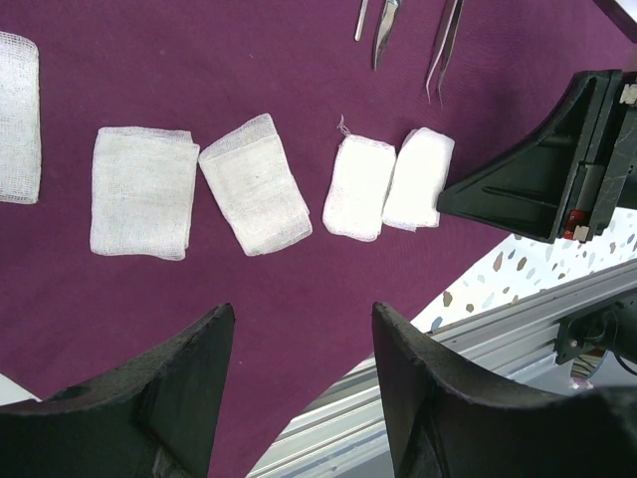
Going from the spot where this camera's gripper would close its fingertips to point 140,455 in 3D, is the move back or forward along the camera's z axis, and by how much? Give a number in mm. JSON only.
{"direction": "back", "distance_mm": 79}

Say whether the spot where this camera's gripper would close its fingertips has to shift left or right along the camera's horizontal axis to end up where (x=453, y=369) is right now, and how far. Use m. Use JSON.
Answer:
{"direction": "right", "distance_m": 0.036}

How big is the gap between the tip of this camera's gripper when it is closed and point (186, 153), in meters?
0.110

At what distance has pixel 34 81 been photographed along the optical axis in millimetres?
164

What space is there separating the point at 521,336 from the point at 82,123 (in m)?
0.463

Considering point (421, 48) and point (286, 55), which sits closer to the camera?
point (286, 55)

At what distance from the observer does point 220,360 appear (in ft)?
0.412

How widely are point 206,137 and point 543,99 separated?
0.922 ft

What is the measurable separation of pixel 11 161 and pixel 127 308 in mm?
91

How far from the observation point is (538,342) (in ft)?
1.553

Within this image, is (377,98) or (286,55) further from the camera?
(377,98)

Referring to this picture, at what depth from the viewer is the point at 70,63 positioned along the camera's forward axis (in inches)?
6.63

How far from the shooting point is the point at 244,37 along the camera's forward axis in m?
0.198

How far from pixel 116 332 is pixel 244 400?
0.349 ft

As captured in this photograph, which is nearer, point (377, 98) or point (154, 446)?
point (154, 446)

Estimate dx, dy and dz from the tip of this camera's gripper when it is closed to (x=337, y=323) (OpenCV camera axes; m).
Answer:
(0.018, 0.038, 0.150)

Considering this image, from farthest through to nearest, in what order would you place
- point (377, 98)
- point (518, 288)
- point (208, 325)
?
point (518, 288), point (377, 98), point (208, 325)

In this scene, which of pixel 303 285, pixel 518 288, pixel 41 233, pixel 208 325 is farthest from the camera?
pixel 518 288

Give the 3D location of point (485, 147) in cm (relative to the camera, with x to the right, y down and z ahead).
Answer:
(12.8, -7.6, 31.0)

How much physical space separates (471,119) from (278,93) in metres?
0.157

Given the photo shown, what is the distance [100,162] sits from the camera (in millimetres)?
185

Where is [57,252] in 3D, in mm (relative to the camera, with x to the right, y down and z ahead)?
(-133, 5, 190)

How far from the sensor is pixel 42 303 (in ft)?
0.637

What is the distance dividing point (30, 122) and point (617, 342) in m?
0.630

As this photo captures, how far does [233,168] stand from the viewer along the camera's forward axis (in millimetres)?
217

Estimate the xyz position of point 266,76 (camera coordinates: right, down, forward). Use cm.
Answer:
(-3.2, -9.0, 21.0)

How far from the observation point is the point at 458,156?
299 mm
